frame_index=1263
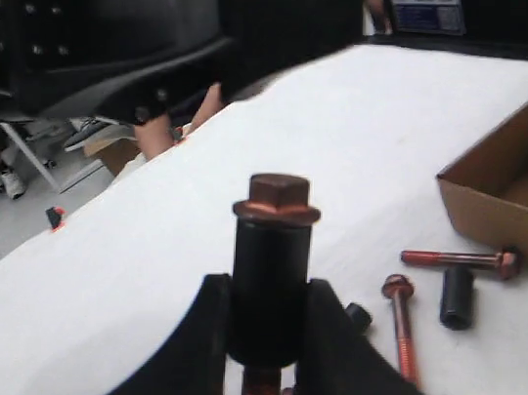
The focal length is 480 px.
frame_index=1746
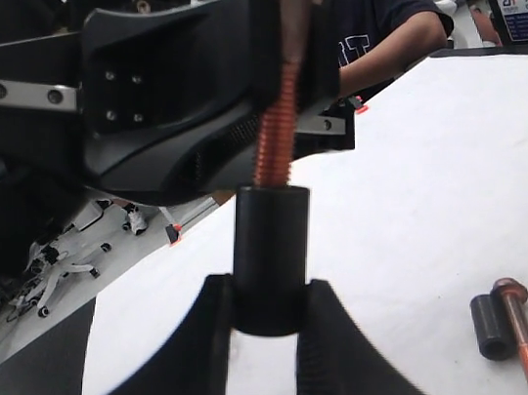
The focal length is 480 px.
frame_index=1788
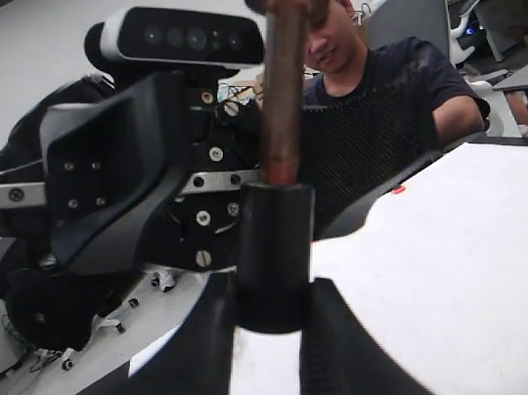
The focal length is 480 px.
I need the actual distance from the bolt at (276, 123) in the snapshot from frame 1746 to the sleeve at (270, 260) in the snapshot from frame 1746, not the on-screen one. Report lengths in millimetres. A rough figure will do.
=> approx 33 millimeters
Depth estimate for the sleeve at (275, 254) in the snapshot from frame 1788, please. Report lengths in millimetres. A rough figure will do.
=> The camera is 113 millimeters from the sleeve at (275, 254) in the snapshot from frame 1788.
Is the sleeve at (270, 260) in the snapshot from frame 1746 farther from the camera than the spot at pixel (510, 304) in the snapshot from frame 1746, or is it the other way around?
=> The spot at pixel (510, 304) in the snapshot from frame 1746 is more distant.
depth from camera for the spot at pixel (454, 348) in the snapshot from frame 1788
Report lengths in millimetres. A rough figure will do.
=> 380 millimeters.
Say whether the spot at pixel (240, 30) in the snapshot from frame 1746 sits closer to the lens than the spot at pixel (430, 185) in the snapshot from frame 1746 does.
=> Yes.
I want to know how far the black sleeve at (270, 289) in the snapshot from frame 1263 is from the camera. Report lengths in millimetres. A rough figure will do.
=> It's roughly 110 millimeters from the lens.
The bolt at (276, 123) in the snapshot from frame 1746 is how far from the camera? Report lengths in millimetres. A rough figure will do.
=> I'd say 113 millimeters.
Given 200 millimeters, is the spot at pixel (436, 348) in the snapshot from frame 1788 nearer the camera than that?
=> No.
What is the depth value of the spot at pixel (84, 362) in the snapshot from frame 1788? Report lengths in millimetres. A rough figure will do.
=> Roughly 3378 millimeters from the viewpoint.
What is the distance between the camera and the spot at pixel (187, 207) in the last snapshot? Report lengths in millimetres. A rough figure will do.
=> Looks like 181 millimeters.
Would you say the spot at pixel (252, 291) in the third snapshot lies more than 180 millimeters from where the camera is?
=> No.
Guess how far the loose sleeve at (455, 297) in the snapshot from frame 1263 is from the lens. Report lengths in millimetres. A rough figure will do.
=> 286 millimeters, roughly.
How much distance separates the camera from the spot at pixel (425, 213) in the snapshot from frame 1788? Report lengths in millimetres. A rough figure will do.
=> 621 millimeters or so.
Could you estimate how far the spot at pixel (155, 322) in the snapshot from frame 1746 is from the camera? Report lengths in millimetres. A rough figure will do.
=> Approximately 518 millimeters.
